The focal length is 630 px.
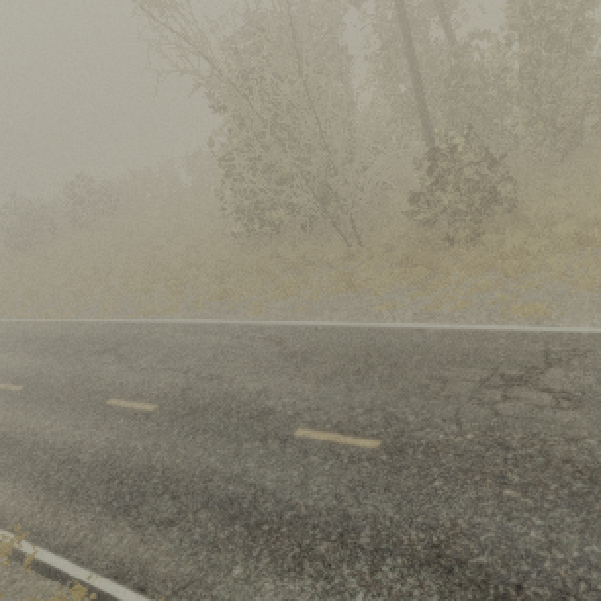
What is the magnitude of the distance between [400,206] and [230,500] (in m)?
11.8

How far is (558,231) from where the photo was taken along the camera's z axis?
14.0 meters

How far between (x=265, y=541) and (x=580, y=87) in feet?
47.2

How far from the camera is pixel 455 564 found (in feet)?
23.1

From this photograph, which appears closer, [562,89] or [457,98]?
[562,89]

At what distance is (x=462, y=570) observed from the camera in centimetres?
694

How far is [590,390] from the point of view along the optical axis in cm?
891

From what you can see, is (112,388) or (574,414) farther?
(112,388)

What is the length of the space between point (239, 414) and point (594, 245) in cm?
846

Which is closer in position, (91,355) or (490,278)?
(490,278)

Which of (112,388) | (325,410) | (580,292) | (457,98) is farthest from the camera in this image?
(457,98)

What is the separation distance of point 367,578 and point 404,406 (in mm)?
3431

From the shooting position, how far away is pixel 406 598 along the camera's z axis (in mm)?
6929

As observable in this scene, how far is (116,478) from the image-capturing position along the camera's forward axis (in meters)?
11.6

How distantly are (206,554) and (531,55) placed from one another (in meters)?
14.1

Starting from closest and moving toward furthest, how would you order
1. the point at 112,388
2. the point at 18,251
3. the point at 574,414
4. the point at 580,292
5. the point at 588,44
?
the point at 574,414
the point at 580,292
the point at 112,388
the point at 588,44
the point at 18,251

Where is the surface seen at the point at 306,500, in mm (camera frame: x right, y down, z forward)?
(105, 3014, 9072)

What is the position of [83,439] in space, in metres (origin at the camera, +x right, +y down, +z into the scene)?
(-4.58, 3.03, 13.46)

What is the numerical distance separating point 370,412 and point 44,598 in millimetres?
5976

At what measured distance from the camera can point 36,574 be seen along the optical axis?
1030 cm

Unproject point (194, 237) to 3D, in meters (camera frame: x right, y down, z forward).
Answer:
(-3.91, -2.20, 24.65)

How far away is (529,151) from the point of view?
61.4 feet
